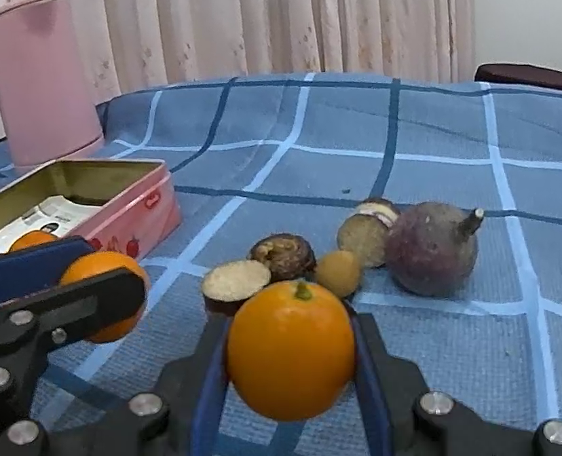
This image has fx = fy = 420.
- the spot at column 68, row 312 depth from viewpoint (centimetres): 11
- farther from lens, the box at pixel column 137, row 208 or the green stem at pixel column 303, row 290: box
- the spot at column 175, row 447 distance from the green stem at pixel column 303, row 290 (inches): 2
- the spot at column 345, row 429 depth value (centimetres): 15
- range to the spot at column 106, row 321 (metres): 0.13
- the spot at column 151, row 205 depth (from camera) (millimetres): 278
